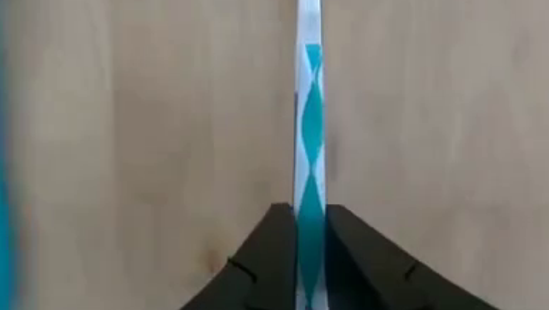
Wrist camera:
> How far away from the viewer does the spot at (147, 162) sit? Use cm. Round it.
13 cm
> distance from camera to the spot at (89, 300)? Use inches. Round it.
5 in
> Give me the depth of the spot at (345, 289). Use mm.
79 mm
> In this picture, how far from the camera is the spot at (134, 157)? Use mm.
128 mm
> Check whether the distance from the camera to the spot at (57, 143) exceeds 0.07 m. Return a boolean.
true
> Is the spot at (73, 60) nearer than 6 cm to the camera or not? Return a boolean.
false
